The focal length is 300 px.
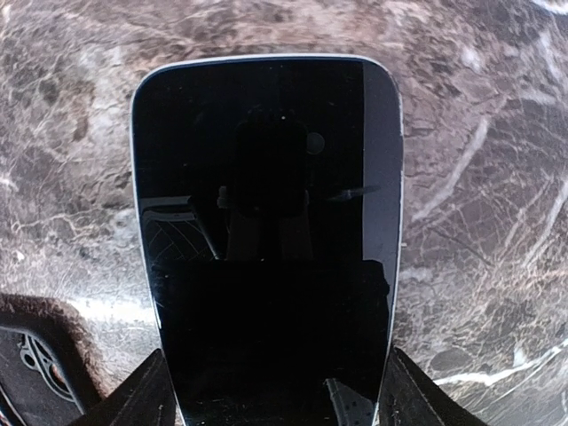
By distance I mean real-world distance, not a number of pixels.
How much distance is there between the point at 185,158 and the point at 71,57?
2.13 inches

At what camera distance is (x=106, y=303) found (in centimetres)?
9.1

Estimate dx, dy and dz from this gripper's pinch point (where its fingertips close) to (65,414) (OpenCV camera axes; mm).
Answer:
(-106, 49, 10)

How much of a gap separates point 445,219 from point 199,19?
3.69 inches

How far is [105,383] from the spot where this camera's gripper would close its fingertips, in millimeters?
74

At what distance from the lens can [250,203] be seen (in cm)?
7.9

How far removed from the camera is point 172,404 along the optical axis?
0.09m

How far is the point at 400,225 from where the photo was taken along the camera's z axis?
0.275 ft

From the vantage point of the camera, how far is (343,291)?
0.277 feet

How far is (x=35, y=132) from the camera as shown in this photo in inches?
3.06

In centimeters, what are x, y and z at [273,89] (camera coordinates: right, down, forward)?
(-0.1, -3.2, 7.4)

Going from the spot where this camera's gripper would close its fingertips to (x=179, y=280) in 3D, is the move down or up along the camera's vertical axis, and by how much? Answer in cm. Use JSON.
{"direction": "up", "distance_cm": 3.3}

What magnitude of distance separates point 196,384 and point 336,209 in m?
0.07

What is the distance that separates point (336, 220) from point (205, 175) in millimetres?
37

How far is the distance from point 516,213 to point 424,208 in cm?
4.0

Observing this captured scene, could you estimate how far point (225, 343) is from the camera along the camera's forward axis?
8.7cm

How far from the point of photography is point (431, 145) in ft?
0.26

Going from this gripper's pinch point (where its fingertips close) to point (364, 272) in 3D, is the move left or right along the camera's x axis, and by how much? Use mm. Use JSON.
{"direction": "right", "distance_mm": 25}

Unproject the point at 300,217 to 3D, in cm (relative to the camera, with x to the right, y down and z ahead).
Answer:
(0.6, 0.1, 8.0)

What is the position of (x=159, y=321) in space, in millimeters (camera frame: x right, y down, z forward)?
(-37, 34, 87)

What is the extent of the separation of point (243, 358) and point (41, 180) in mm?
89

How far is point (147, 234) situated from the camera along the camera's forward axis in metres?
0.08
